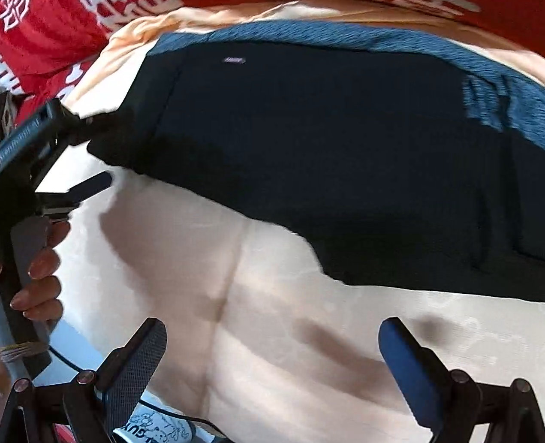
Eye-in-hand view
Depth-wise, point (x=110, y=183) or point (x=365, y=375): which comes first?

Point (x=365, y=375)

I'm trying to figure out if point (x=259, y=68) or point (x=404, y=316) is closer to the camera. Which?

Point (x=404, y=316)

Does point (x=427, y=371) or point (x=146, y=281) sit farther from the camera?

Point (x=146, y=281)

